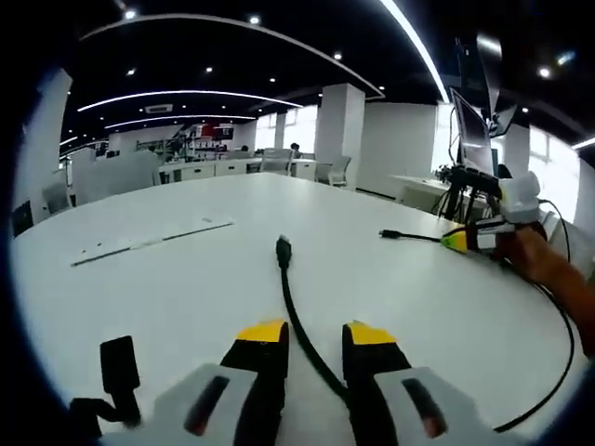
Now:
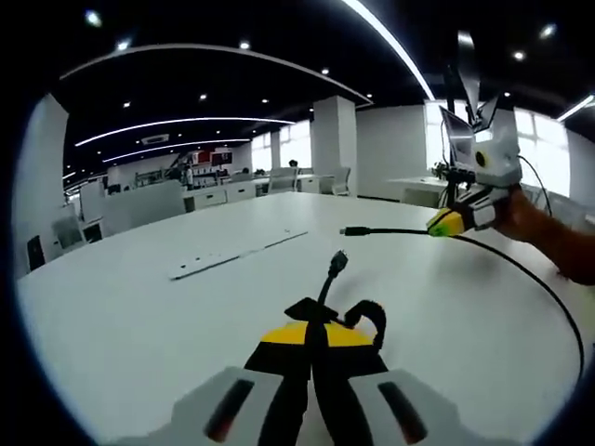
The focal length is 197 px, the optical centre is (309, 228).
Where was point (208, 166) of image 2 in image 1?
[210, 141]
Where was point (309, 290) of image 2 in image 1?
[145, 321]
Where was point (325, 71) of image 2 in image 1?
[338, 56]
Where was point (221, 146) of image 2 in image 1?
[227, 122]
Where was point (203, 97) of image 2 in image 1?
[209, 69]
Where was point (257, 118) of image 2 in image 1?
[264, 97]
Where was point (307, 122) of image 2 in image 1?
[315, 107]
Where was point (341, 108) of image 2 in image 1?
[350, 97]
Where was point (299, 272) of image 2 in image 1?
[160, 288]
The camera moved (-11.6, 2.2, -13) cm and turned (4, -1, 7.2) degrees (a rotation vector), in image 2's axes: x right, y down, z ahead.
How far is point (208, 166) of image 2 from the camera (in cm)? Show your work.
Same point in image 1: (210, 141)
Lens distortion: too large to triangulate
Depth: about 498.2 cm
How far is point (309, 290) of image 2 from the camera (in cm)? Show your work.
Same point in image 1: (145, 321)
Lens distortion: too large to triangulate
Depth: about 22.6 cm
